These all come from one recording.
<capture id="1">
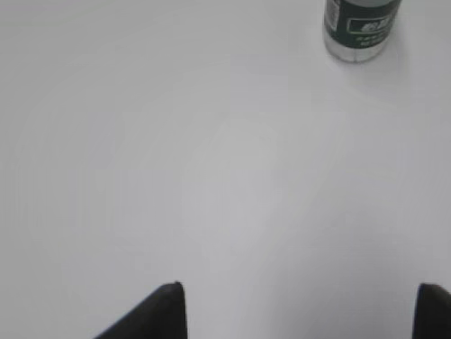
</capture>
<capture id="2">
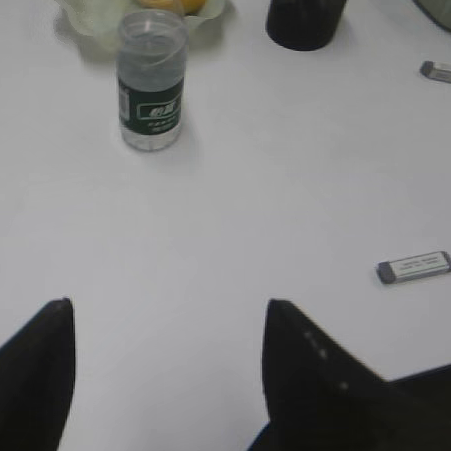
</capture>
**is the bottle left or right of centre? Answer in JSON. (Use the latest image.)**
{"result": "left"}

